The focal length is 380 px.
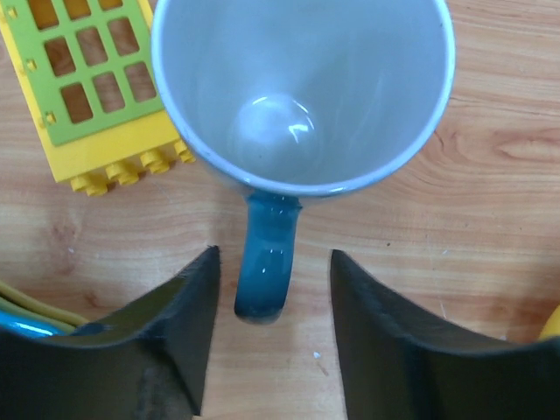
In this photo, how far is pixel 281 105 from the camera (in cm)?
18.9

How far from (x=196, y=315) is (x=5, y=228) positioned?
0.14 m

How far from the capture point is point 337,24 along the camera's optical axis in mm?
136

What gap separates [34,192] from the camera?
7.35 inches

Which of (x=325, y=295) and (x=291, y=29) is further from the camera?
(x=325, y=295)

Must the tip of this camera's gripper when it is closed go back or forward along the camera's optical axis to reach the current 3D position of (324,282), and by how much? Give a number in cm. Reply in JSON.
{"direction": "forward", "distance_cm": 4.8}

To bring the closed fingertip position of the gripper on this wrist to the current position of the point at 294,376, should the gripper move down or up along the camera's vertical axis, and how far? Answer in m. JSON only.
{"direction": "down", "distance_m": 0.066}

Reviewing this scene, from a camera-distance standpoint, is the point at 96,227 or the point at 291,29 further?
the point at 96,227

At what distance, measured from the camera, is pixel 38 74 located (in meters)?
0.16

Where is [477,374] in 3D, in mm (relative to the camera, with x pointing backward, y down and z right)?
(-47, 21, 25)

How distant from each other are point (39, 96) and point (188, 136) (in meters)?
0.11

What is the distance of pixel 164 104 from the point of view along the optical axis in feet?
0.31

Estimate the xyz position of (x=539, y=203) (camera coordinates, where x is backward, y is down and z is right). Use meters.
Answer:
(-0.215, -0.004, 0.149)

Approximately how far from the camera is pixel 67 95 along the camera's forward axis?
0.531ft

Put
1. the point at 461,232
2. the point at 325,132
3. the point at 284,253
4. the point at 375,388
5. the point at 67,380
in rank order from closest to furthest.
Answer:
the point at 67,380 → the point at 375,388 → the point at 284,253 → the point at 325,132 → the point at 461,232

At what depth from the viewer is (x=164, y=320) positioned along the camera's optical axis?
8.0 cm

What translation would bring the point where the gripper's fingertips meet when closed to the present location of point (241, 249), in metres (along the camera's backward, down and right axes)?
(-0.045, 0.002, -0.018)

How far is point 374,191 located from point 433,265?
0.05m

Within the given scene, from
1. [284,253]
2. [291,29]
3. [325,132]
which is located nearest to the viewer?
[284,253]

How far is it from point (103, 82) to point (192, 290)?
4.44 inches

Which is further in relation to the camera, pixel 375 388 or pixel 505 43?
pixel 505 43

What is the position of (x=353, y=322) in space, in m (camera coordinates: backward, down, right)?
(-0.108, 0.032, 0.021)

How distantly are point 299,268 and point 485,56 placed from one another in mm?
165

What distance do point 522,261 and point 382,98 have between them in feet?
0.48

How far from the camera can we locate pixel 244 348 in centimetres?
19.0

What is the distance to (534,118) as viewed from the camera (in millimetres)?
220

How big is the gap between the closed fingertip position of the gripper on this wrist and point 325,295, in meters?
0.06
